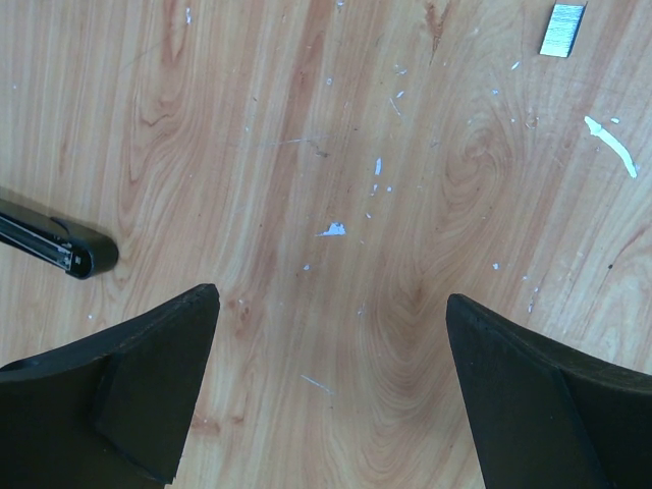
Would the point at [172, 351] be more than 23 centimeters from the camera in this shot? (Y/N) N.
which is nearer, the point at [104, 224] or the point at [464, 185] The point at [464, 185].
If you stretched a string from the point at [567, 318] straight to the point at [464, 185], how long would it be? Round it. ~8 centimeters.
